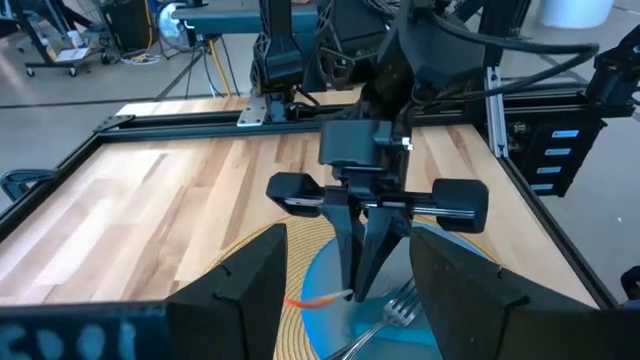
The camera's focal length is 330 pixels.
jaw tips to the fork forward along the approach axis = 15.5 cm
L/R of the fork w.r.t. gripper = Right
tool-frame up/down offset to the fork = Down 16.5 cm
